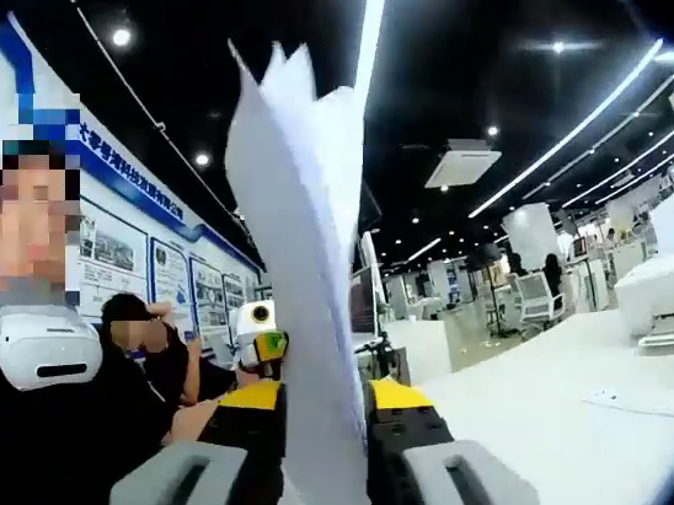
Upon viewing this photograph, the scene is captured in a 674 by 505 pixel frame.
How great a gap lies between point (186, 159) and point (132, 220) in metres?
1.23

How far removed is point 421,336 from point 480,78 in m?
2.68

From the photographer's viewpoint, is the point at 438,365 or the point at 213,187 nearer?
the point at 438,365

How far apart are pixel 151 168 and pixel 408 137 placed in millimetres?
2943

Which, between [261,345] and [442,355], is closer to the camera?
[261,345]

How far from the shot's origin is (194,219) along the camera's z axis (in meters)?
2.99

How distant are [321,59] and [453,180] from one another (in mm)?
2487

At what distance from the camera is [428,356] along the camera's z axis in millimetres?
1938

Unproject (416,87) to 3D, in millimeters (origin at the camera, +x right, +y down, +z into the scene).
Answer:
(822, -1686, 2169)

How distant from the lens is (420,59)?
71.44 inches

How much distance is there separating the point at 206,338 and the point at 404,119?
3342mm

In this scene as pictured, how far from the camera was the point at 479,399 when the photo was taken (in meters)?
0.42

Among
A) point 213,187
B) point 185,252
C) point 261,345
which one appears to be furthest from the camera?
point 213,187

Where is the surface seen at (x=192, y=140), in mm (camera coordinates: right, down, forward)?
(-1551, -1250, 2322)

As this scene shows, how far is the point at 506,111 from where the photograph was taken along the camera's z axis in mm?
2392

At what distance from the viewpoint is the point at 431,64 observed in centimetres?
186.5

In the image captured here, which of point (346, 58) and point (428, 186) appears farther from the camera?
point (428, 186)

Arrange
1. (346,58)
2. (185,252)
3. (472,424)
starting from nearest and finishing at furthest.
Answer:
(472,424) < (346,58) < (185,252)

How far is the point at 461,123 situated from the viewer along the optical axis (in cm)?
268.9

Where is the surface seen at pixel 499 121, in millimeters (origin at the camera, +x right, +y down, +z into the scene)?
(2144, -1747, 2582)

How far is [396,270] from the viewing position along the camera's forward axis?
18.255 feet

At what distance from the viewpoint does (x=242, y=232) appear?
4.75 m

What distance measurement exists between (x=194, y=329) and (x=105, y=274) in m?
1.34
